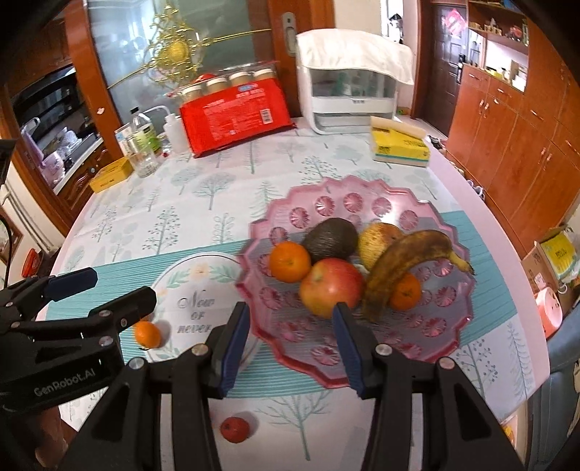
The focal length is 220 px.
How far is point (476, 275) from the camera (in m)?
0.259
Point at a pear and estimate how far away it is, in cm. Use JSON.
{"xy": [378, 239], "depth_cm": 24.4}
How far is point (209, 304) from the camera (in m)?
0.282
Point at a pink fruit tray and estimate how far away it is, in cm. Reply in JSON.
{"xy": [315, 366], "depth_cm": 17.1}
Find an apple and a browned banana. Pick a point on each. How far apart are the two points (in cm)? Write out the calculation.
Apple: at (331, 286), depth: about 21.9 cm
Browned banana: at (402, 264), depth: about 20.4 cm
Offset in the image plane: about 7.5 cm
Depth offset = 21.9 - 20.4 = 1.5 cm
Straight-line distance = sqrt(offset in the image plane^2 + depth offset^2) = sqrt(7.5^2 + 1.5^2) = 7.6 cm
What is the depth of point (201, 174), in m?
0.482
